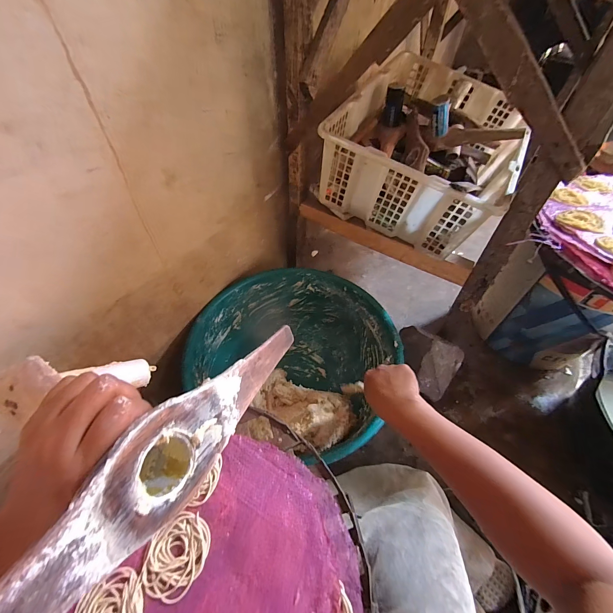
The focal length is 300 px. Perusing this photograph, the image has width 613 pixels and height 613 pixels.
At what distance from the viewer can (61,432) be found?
0.566 feet

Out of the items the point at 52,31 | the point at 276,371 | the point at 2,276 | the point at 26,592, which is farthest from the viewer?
the point at 276,371

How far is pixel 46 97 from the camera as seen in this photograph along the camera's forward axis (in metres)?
0.312

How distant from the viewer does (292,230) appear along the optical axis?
0.824 m

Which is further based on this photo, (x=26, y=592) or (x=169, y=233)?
(x=169, y=233)

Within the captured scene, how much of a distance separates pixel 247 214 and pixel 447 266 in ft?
1.506

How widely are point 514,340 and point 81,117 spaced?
0.920 meters

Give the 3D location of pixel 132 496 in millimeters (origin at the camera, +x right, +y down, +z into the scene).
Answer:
(-96, 104, 164)

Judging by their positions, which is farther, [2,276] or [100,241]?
[100,241]

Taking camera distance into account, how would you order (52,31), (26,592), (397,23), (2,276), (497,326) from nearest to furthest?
1. (26,592)
2. (52,31)
3. (2,276)
4. (397,23)
5. (497,326)

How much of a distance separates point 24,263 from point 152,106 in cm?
25.8

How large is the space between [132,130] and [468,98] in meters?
0.812

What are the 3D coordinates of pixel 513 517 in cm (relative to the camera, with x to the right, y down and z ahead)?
(19.7, 20.1, 28.4)

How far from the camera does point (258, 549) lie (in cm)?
32.8

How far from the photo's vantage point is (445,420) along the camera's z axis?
0.364 meters

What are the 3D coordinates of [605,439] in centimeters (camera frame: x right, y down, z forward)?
(60.5, 26.8, 60.5)

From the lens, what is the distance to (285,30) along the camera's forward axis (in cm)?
52.2

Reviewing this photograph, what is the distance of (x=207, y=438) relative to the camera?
21.1cm

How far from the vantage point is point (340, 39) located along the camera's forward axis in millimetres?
761

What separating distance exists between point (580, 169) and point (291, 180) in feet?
1.729

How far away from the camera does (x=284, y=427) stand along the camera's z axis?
16.44 inches

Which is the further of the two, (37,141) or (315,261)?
(315,261)

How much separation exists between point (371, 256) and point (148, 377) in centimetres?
88.0
